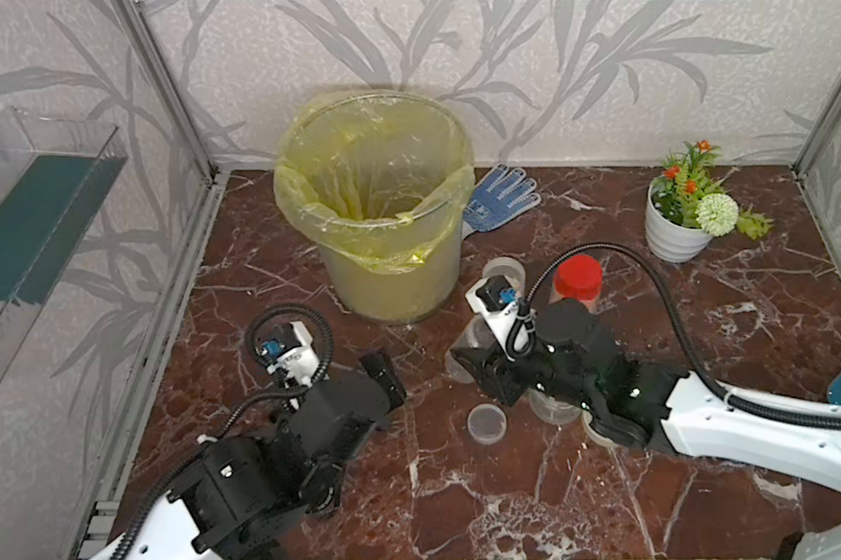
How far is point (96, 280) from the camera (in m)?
0.944
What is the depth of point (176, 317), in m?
1.047
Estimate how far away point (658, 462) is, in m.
0.875
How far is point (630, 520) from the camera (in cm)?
82.5
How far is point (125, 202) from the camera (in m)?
1.019
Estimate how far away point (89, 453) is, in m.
0.914
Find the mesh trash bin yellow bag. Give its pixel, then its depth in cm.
(383, 182), 101.9 cm
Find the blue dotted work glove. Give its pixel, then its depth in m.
(504, 193), 1.185 m
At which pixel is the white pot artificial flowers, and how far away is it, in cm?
(685, 208), 98.6 cm
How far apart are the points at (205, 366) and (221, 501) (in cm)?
52.5
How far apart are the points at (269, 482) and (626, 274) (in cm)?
72.1
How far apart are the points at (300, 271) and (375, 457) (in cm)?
35.5
